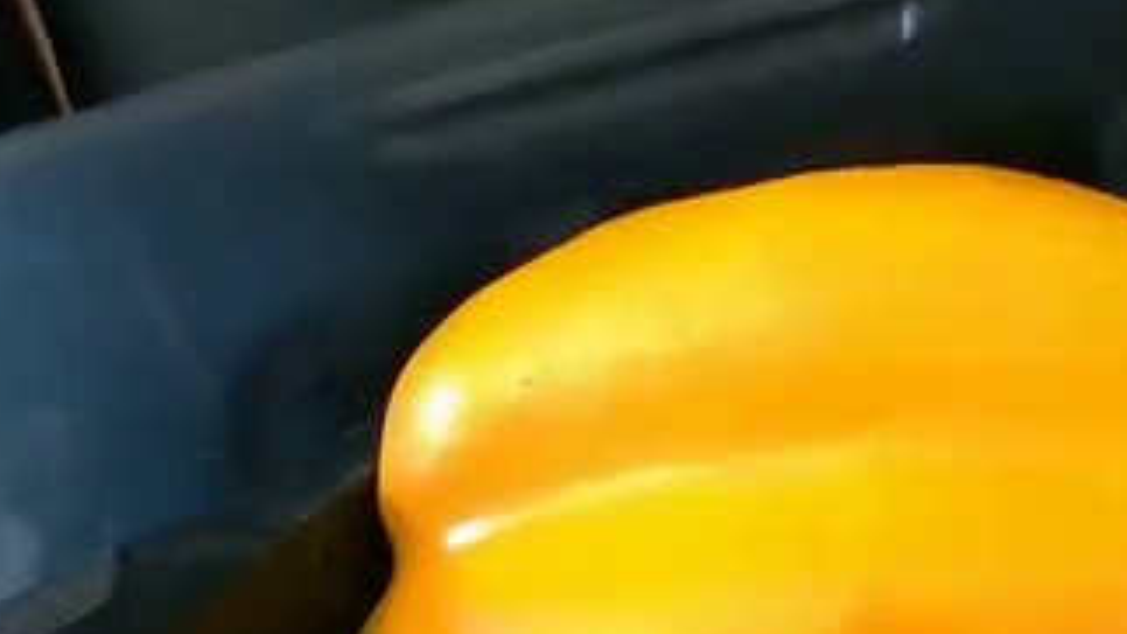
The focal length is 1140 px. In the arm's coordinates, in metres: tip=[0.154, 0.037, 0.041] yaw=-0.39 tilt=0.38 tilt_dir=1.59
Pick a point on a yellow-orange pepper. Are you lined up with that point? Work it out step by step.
Yellow-orange pepper: pixel (901, 548)
Spot straight below the gripper: (842, 458)
Gap right in the picture ≈ 0.007 m
Gap up in the picture ≈ 0.002 m
Picture right, in the arm's axes = (cos(yaw), sin(yaw)) = (cos(-0.39), sin(-0.39)) = (0.925, -0.380)
Picture up, in the arm's axes = (-sin(yaw), cos(yaw)) = (0.380, 0.925)
Move = gap right × picture right + gap up × picture up = 0.007 × (0.925, -0.380) + 0.002 × (0.380, 0.925) = (0.007, -0.001) m
New position = tip + move = (0.154, 0.037) + (0.007, -0.001) = (0.161, 0.036) m
Distance to move = √(0.007² + (-0.001)²) = 0.007 m
Lined up (within 0.02 m)? 0.007 < 0.02, so yes
